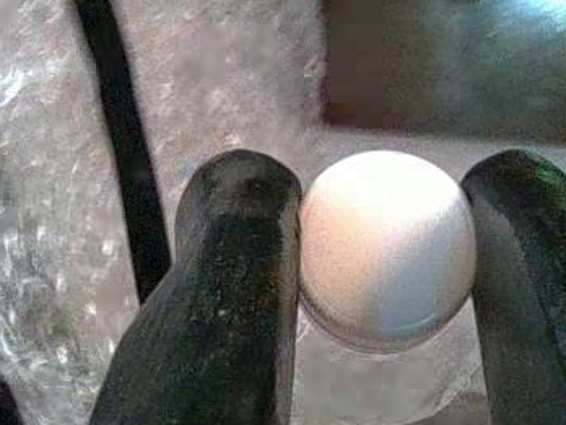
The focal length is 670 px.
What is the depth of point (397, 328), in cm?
8.9
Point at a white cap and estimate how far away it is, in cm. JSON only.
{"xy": [386, 219], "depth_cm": 9.2}
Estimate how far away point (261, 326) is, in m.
0.06
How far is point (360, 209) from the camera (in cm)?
9.3
